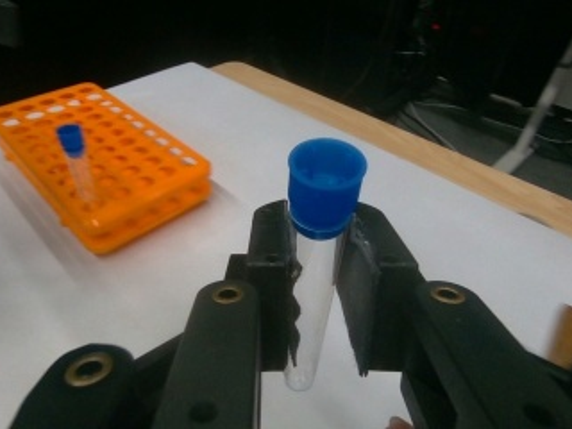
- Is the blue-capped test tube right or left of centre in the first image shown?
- left
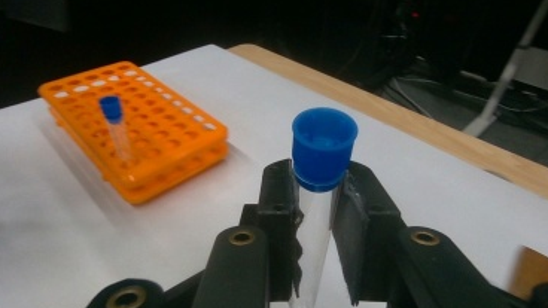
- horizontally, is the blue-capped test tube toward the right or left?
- left
